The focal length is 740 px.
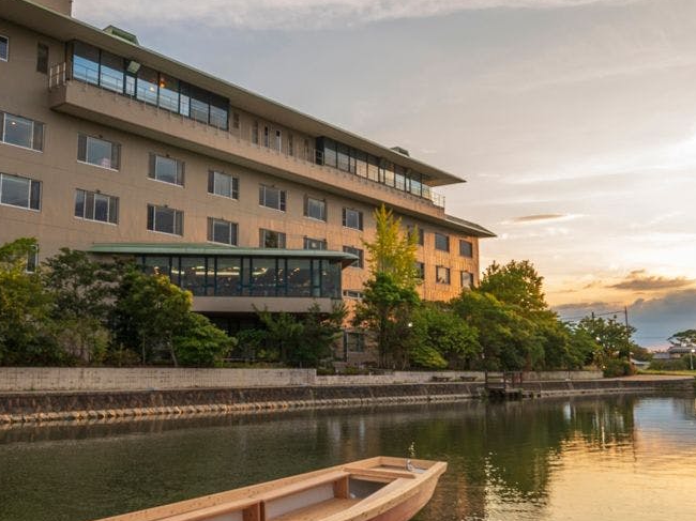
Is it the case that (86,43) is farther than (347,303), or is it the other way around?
(347,303)

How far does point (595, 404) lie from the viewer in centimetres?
4379

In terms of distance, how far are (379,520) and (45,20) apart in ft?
97.1

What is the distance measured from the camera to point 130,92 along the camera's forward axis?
118 ft

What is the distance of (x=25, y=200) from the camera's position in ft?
105

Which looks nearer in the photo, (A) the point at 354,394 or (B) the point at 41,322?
(B) the point at 41,322

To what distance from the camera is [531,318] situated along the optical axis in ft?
200

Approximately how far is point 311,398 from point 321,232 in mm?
16593

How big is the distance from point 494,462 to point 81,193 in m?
24.1

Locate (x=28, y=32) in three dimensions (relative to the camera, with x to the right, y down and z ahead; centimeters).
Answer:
(-1451, -1035, 3258)

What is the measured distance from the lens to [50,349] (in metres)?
26.6

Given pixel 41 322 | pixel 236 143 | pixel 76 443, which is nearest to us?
pixel 76 443

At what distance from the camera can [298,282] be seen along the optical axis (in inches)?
1514

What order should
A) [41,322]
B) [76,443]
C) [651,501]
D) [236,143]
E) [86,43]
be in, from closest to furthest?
[651,501] < [76,443] < [41,322] < [86,43] < [236,143]

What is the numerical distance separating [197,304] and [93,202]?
23.3 feet

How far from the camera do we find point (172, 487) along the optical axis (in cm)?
1363

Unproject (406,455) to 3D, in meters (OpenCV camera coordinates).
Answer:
(1.47, 5.03, 19.42)

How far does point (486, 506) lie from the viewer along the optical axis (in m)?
13.3

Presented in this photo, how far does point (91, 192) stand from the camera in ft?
114

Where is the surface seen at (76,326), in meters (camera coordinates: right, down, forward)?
(-10.14, 2.48, 27.04)

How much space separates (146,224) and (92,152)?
454cm

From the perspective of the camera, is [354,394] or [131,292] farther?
[354,394]

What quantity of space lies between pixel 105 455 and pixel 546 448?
1243cm
